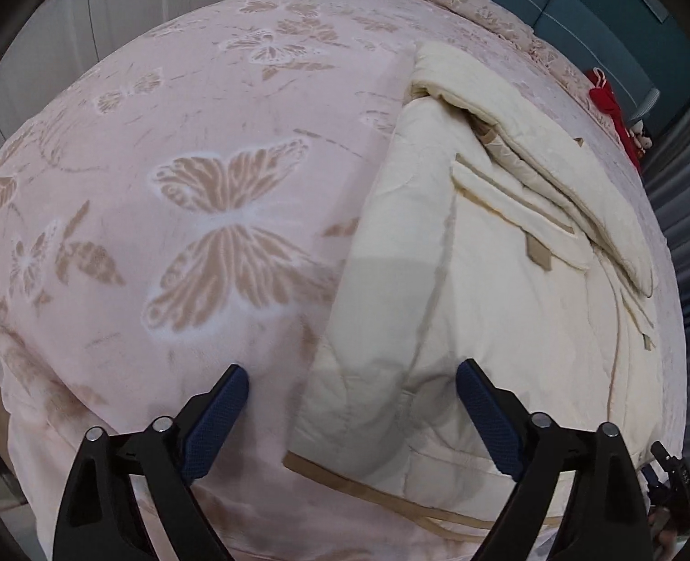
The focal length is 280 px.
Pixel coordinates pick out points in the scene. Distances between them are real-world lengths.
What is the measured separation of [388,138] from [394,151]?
0.055m

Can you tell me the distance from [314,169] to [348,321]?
0.102 m

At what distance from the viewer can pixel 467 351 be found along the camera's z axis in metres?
0.117

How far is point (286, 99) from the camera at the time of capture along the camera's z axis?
184mm

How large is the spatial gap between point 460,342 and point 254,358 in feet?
0.302

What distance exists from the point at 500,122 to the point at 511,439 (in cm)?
23.2

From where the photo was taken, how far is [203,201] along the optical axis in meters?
0.133

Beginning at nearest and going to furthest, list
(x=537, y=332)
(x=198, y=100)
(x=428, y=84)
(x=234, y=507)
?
(x=234, y=507)
(x=537, y=332)
(x=198, y=100)
(x=428, y=84)

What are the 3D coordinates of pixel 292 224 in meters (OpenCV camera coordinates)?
(-0.028, -0.029, 0.143)

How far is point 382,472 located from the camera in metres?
0.097

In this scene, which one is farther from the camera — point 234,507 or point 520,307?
point 520,307

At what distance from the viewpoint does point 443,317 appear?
12.0 cm

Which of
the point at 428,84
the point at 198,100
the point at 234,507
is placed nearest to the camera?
the point at 234,507

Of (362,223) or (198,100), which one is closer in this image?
(362,223)

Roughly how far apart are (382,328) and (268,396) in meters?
0.057

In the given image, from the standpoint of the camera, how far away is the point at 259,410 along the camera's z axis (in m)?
0.106

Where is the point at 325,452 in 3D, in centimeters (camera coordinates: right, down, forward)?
(-0.8, 6.7, 9.5)

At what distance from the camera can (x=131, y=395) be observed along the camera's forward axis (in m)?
0.089

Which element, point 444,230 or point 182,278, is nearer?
point 182,278

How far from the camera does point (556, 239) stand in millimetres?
172

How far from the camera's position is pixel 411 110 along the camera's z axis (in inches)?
7.08

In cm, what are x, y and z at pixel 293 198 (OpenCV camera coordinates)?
(-2.9, -4.5, 14.9)

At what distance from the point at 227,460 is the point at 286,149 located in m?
0.175
